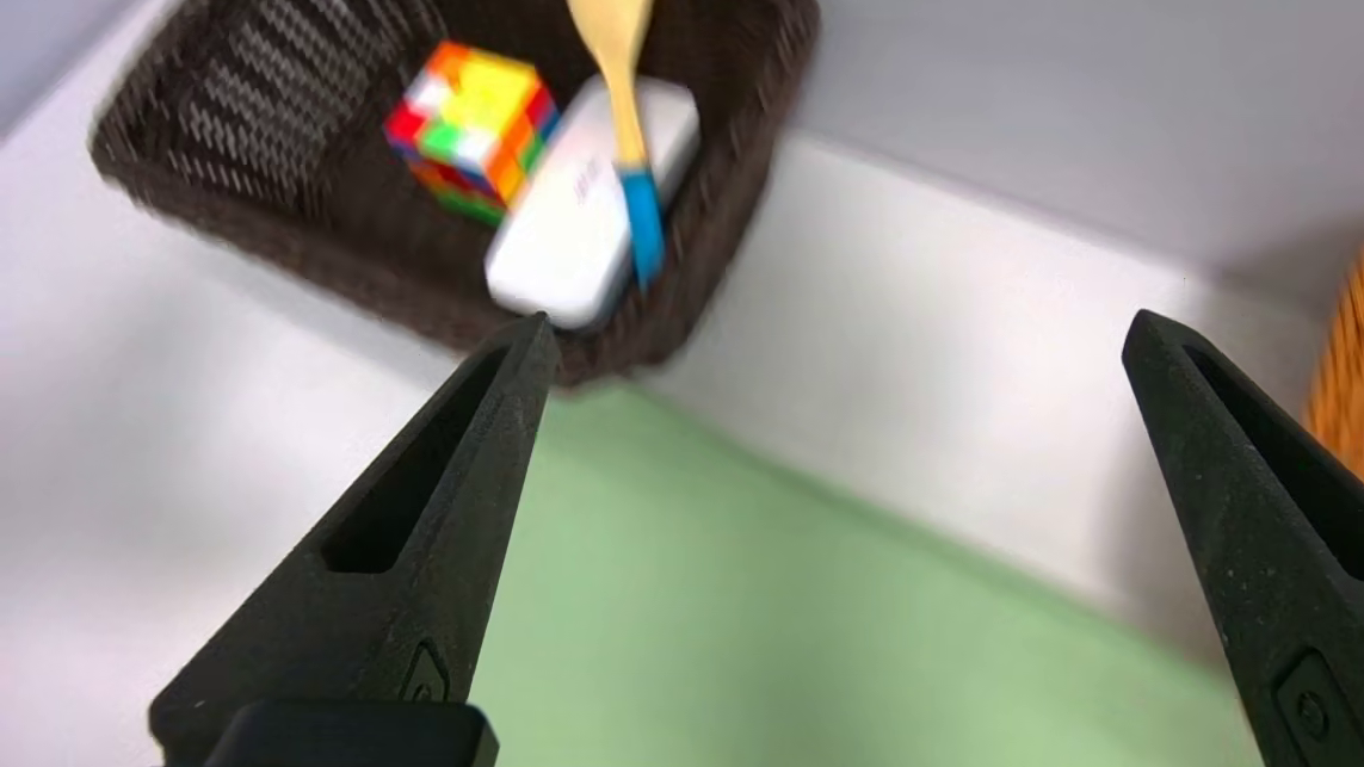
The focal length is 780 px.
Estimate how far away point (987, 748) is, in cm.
29.5
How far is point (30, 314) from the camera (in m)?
0.437
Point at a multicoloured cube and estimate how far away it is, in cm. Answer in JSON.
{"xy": [474, 116], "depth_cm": 35.4}
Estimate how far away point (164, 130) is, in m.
0.364
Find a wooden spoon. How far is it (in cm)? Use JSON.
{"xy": [617, 17], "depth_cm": 32.6}
